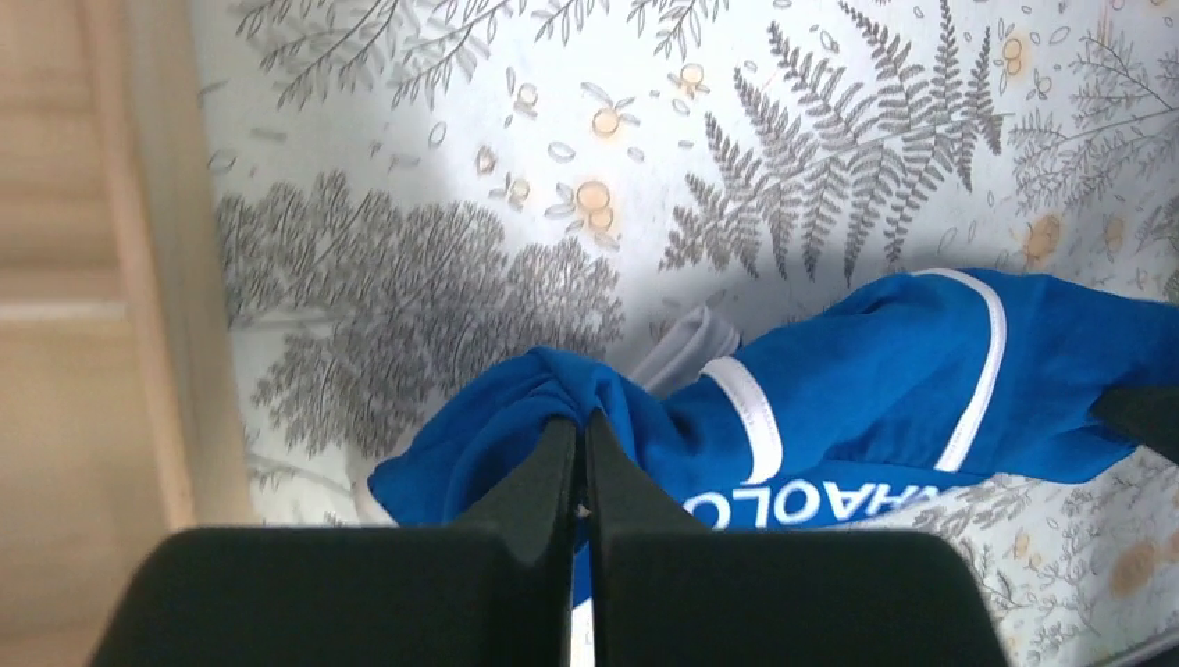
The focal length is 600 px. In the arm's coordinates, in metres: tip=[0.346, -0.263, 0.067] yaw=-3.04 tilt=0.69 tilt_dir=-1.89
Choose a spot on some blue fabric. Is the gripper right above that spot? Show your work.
Blue fabric: at (865, 371)
Spot straight below the gripper: (528, 352)
Gap right in the image ≈ 0.096 m
Gap up in the image ≈ -0.001 m
Image right, in the arm's axes = (cos(yaw), sin(yaw)) = (cos(-3.04), sin(-3.04)) = (-0.995, -0.101)
Image up, in the arm's axes = (-sin(yaw), cos(yaw)) = (0.101, -0.995)
Move = gap right × image right + gap up × image up = 0.096 × (-0.995, -0.101) + (-0.001) × (0.101, -0.995) = (-0.096, -0.009) m
New position = tip + move = (0.346, -0.263) + (-0.096, -0.009) = (0.250, -0.272) m
Length of the move = √((-0.096)² + (-0.009)²) = 0.096 m
Lined up (within 0.02 m)? 0.096 ≥ 0.02, so no
